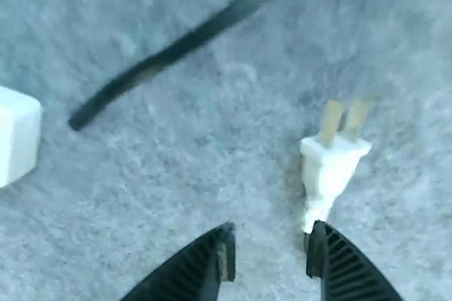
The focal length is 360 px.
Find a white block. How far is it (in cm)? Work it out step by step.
Position in the image: (14, 146)
Endpoints: (21, 93), (21, 177)
Size in the image = 177 - 93 = 84 px
Real size ≈ 3.0 cm
Distance from the camera = focal length × real size / size in the image = 360 × 3.0 / 84 = 12.9 cm
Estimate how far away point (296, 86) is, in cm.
12.5
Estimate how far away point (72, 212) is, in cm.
14.6
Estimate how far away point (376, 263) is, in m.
0.156
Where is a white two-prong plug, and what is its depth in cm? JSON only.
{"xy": [334, 166], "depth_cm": 12.8}
